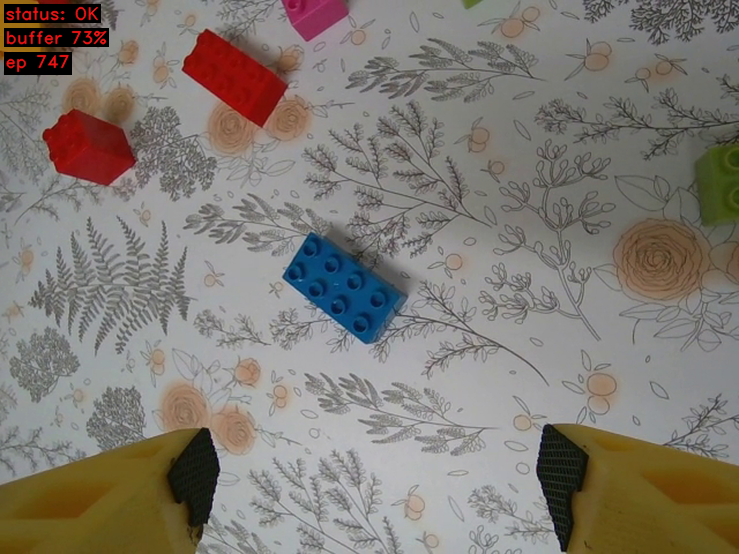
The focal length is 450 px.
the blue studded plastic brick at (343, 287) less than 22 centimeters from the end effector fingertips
yes

